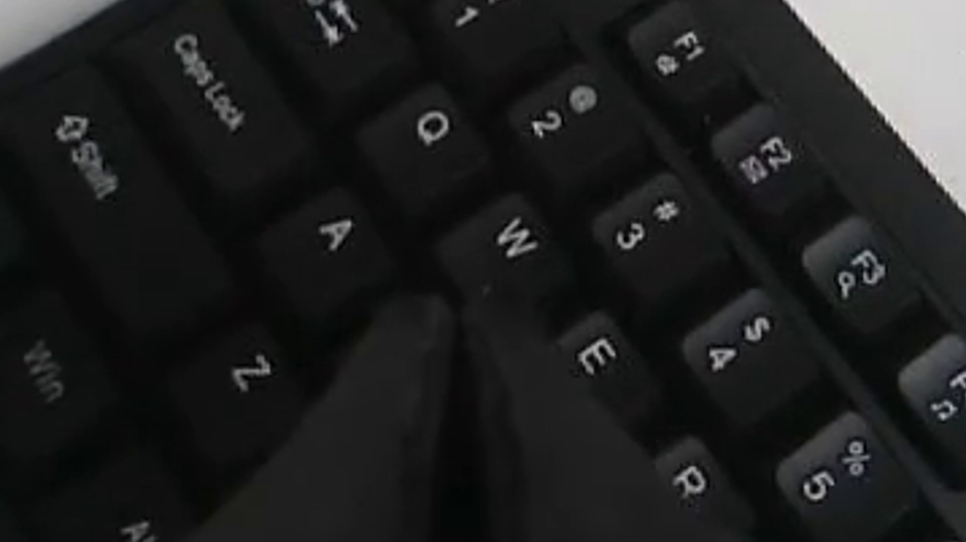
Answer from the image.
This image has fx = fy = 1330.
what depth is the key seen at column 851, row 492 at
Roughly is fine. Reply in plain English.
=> Roughly 17 cm from the viewpoint.
